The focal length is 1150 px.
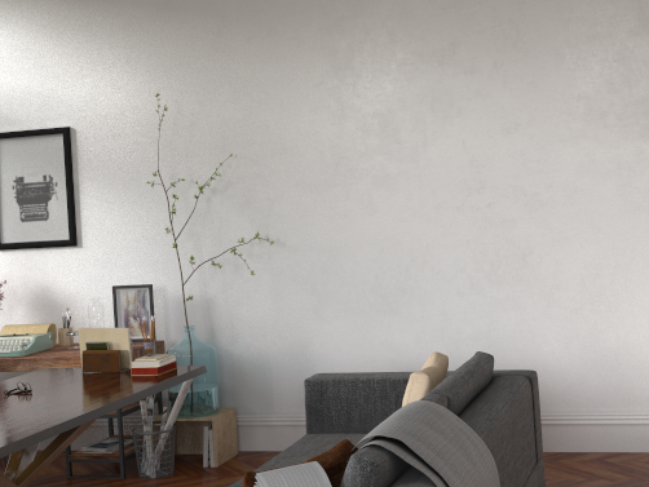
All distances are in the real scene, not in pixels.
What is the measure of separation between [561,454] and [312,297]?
181cm

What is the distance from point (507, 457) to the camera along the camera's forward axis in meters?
5.06

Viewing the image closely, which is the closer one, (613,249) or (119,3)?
(613,249)

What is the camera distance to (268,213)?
24.4ft

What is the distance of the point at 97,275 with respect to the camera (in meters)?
7.84

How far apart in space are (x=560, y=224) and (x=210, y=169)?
230cm

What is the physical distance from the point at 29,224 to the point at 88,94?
3.26 feet

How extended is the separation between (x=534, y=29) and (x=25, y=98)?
3.53m

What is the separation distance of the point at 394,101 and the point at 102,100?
6.70ft

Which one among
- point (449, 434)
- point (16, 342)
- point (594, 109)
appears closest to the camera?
point (449, 434)

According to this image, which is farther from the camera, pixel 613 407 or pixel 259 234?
pixel 259 234

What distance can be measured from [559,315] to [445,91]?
60.3 inches

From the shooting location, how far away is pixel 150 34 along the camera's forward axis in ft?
25.0

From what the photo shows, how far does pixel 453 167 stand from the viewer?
703cm

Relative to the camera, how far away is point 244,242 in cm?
749

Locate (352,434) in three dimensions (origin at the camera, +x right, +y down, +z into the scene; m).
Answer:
(0.15, 0.98, 5.98)

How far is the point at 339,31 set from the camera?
7195mm

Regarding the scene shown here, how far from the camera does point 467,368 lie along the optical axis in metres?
5.39

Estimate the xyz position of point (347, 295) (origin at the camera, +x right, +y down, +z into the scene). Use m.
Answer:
(0.14, 0.32, 7.30)

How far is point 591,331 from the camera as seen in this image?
6.82m

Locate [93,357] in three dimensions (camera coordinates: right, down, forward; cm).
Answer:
(-124, 61, 625)

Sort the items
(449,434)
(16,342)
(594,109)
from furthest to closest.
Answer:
(16,342), (594,109), (449,434)

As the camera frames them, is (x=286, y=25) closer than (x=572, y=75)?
No
